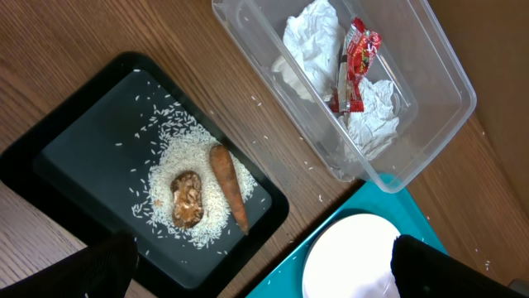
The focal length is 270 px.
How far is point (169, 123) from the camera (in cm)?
32.9
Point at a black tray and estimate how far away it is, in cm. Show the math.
Position in the image: (64, 166)
Edge pixels: (61, 104), (232, 278)
Span in the image = √((232 - 61)² + (278 - 104)²) = 244 px
True span ≈ 27.5 cm
Depth = focal length · true span / span in the image = 270 · 27.5 / 244 = 30.4 cm
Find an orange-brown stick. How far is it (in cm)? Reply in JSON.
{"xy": [221, 161], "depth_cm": 32.2}
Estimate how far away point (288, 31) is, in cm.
34.2
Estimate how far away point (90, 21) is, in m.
0.301
